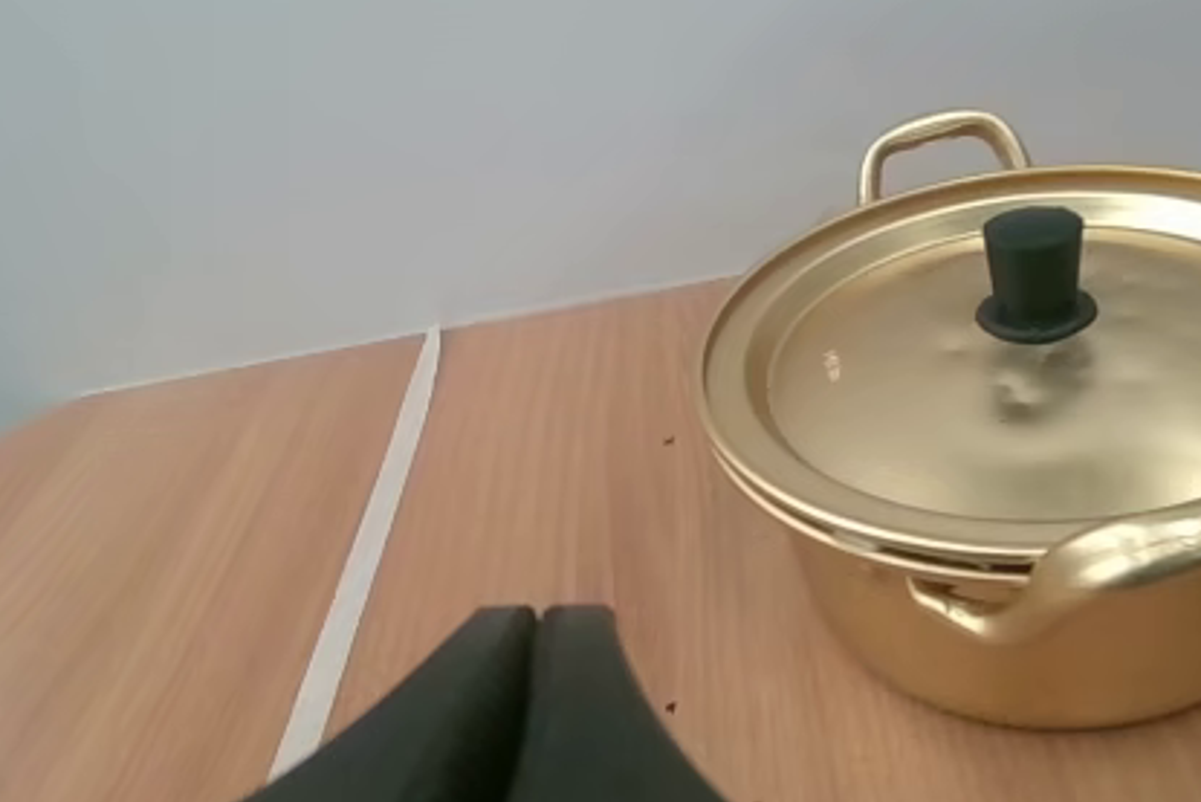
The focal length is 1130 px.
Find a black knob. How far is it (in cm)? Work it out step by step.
Location: (1034, 273)
Endpoints: (1036, 207), (1036, 343)
Span in the image = 343 − 207 = 136 px
Physical span ≈ 3.2 cm
Depth = focal length × physical span / span in the image = 1130 × 3.2 / 136 = 26.6 cm
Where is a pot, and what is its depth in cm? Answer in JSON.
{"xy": [1066, 473], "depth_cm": 23.3}
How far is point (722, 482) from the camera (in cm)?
37.5
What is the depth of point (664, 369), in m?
0.443
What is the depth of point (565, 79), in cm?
44.7
